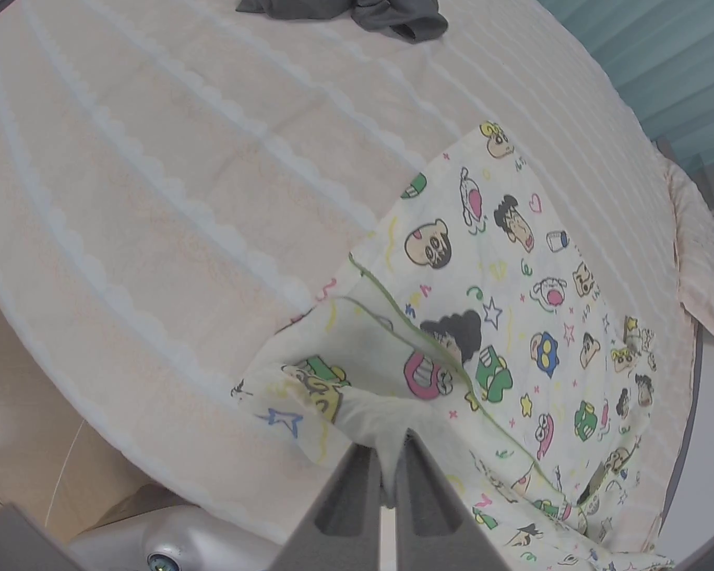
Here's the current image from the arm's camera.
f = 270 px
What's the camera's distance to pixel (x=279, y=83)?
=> 20.4 centimeters
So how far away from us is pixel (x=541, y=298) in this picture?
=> 24.5 centimeters
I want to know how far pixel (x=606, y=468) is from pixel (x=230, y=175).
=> 54.6 centimeters
